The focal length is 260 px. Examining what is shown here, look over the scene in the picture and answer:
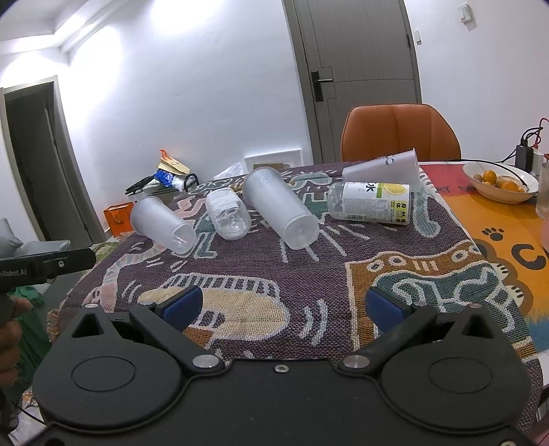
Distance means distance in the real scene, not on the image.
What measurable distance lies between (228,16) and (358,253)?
78.49 inches

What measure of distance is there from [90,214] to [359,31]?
3025 mm

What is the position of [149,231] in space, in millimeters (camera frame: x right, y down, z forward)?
(-251, 6, 442)

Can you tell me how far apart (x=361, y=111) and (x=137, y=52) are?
2.03 m

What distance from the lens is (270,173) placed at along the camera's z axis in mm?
459

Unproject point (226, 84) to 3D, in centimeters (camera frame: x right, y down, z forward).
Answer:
(-41.0, -107.0, 167.6)

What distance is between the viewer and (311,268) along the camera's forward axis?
1.056ft

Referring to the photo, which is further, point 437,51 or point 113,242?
point 113,242

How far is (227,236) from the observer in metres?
0.42

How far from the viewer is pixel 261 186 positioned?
0.43 meters

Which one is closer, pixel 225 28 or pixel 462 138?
pixel 462 138

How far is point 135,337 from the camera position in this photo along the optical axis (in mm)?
77

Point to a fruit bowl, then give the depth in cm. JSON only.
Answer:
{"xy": [499, 182], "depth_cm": 39.4}

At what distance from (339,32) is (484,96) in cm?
111.6

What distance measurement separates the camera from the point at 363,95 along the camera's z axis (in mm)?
1572

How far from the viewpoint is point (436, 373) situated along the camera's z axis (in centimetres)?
4.6

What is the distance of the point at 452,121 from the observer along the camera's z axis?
1.12 m

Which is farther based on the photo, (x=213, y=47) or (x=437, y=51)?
(x=213, y=47)
